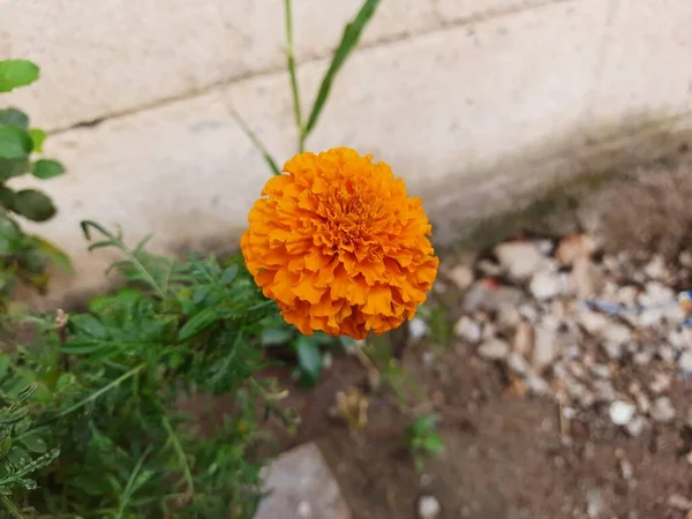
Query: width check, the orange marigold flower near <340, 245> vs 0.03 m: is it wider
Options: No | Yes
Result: Yes
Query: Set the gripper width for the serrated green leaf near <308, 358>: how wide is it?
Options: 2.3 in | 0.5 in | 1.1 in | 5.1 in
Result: 0.5 in
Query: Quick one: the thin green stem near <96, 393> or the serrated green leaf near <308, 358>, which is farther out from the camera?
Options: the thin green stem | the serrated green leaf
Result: the serrated green leaf
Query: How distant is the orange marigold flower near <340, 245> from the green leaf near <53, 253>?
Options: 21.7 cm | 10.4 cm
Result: 21.7 cm
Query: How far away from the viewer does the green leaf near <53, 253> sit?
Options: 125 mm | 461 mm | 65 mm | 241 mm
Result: 461 mm
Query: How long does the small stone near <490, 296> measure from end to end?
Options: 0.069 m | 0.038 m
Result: 0.038 m
